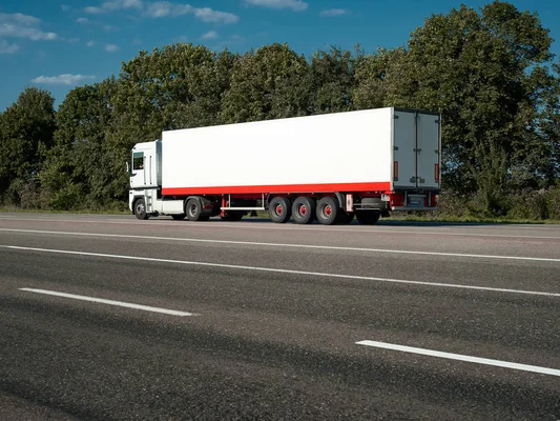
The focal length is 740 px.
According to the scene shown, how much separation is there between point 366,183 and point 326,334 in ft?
56.4

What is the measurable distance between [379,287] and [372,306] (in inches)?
53.4

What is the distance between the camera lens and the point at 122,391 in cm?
445

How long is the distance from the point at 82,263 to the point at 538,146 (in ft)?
100

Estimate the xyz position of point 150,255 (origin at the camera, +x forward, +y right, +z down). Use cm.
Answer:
(1317, -232, 80)

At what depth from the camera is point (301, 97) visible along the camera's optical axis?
5102cm

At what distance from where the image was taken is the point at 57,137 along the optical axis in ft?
235

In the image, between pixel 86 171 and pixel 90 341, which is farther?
pixel 86 171

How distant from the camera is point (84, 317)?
696cm

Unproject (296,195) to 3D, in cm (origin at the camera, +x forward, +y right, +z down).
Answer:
(2523, 58, -52)

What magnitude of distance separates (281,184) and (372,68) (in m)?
27.5

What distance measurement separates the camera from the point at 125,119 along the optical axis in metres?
61.5

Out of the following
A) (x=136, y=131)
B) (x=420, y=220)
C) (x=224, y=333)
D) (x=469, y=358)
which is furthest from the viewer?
(x=136, y=131)

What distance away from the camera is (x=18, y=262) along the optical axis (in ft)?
40.0

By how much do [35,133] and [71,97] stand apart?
284 inches

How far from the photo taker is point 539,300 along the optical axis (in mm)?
7690

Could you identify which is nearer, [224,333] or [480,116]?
[224,333]

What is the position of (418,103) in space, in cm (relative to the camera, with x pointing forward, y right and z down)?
(3754, 706, -543)

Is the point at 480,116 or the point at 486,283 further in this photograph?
the point at 480,116

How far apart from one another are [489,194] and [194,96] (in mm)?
37289

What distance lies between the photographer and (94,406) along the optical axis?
4131mm

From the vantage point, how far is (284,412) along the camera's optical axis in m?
4.00

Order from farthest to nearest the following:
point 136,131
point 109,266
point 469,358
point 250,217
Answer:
point 136,131 > point 250,217 > point 109,266 > point 469,358
